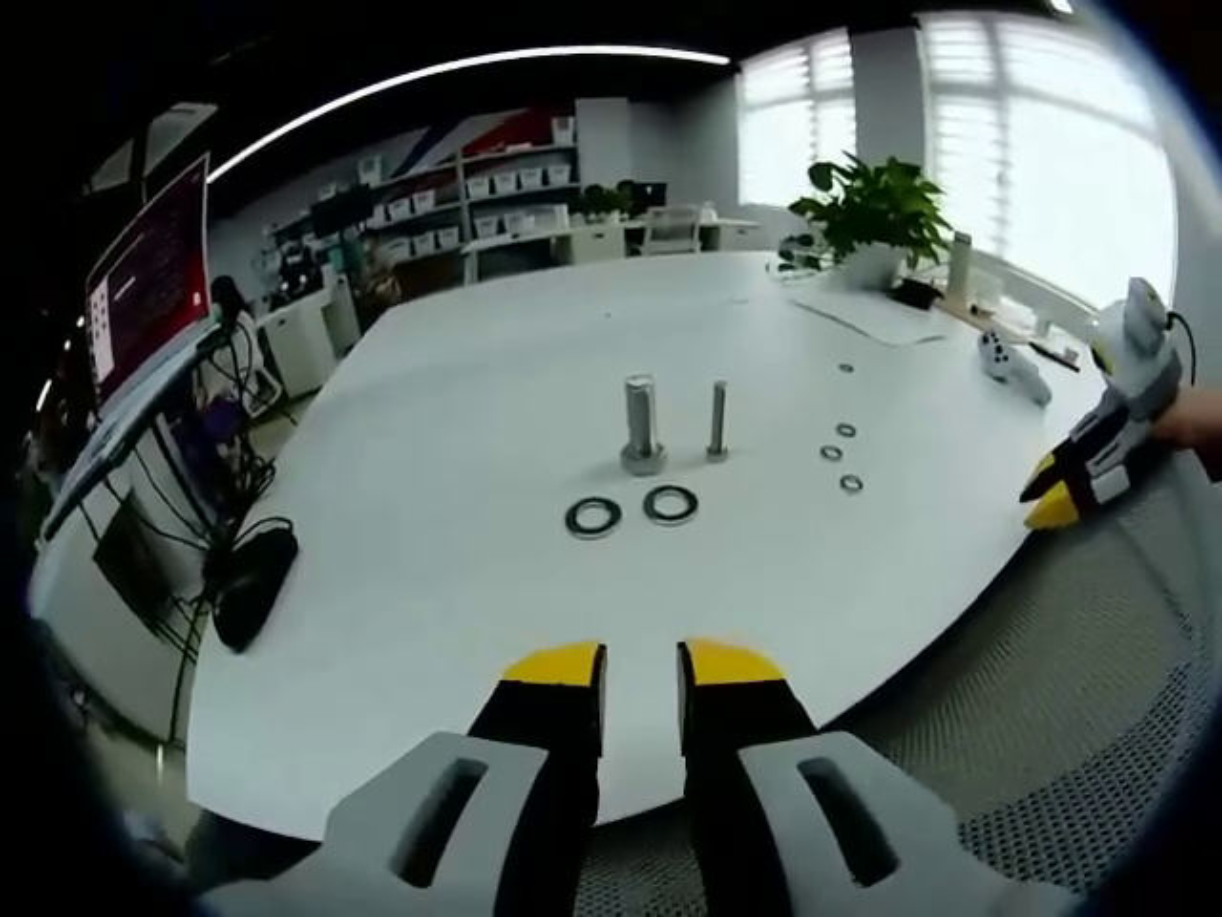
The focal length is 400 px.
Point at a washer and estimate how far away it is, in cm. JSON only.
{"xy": [655, 495], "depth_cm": 27.3}
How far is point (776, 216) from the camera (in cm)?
329.2
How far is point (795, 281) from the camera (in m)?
0.815
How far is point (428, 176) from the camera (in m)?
3.720
